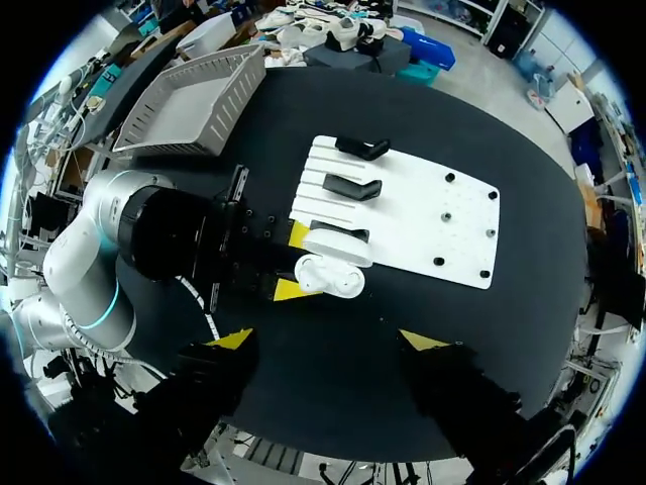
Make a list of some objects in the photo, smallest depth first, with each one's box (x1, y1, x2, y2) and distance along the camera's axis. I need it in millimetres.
black handle: [310, 220, 369, 243], 227 mm
black handle: [323, 174, 383, 201], 241 mm
black handle: [335, 137, 391, 161], 248 mm
white board: [290, 136, 501, 289], 254 mm

